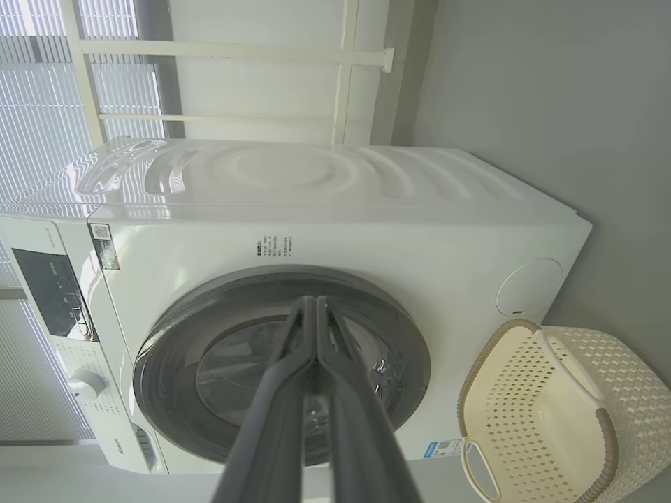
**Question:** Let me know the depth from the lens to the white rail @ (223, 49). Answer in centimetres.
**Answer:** 118.6

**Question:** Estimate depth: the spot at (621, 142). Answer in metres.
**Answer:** 0.520

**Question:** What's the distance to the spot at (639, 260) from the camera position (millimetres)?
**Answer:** 484

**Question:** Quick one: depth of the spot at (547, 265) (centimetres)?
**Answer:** 55.1

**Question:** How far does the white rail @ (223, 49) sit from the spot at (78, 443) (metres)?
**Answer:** 2.598

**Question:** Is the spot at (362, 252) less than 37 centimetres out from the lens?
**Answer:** No.

